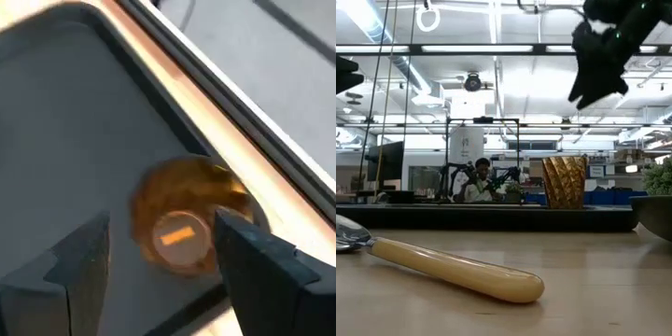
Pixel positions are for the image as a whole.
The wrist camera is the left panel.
**Please tell me the depth of pixel (279, 252) as seen from the camera.**
About 77 mm.

**Please tell me the depth of pixel (301, 18) as seen from the camera.**
About 1629 mm.

**Please tell me the depth of pixel (119, 95) as seen from the camera.**
About 402 mm.

**Please tell me the depth of pixel (283, 86) as seen from the camera.**
About 1480 mm.

**Please tell me the depth of pixel (328, 143) as seen from the camera.**
About 1374 mm.

**Please tell me the depth of pixel (289, 199) as seen from the camera.**
About 345 mm.

